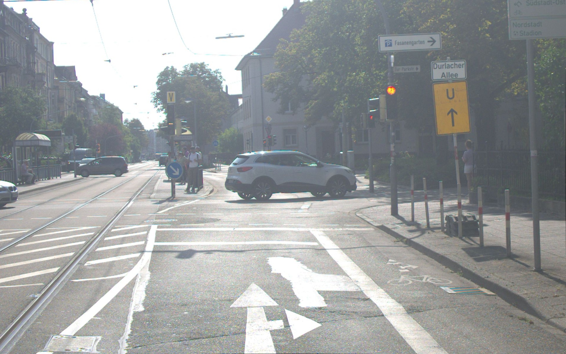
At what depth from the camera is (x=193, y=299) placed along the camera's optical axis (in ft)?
35.7

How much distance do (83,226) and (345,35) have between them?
24064mm

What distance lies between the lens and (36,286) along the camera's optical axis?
11.9 meters

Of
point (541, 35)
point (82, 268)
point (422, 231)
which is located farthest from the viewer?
point (422, 231)

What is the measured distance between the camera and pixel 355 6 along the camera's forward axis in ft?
149

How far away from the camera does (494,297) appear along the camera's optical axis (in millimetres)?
11275

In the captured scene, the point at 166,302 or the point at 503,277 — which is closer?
the point at 166,302

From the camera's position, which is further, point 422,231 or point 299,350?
point 422,231

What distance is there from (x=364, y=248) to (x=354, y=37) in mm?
28276

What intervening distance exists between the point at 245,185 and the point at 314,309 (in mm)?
22587

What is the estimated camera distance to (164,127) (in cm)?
3568

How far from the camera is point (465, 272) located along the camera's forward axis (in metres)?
13.4

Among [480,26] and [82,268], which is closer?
[82,268]

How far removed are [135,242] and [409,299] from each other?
24.9ft

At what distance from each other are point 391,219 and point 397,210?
3166mm

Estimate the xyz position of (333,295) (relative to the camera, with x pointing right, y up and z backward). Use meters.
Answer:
(0.58, -1.34, -11.20)

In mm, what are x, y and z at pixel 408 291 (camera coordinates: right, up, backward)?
(1457, -1351, -11591)

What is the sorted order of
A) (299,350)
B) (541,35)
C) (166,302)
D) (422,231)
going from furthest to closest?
(422,231) → (541,35) → (166,302) → (299,350)

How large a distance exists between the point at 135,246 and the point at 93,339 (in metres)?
8.47

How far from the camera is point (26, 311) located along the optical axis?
390 inches

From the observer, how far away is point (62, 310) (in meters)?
9.95

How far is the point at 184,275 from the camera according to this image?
1313 centimetres

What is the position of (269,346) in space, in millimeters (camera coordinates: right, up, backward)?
(-96, -1411, -8315)
